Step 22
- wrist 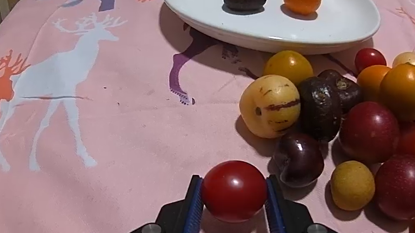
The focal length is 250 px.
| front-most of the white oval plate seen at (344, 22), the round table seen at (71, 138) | round table |
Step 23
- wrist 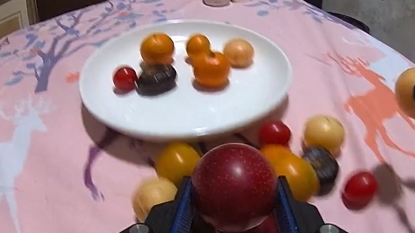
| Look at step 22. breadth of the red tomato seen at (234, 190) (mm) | 29 |
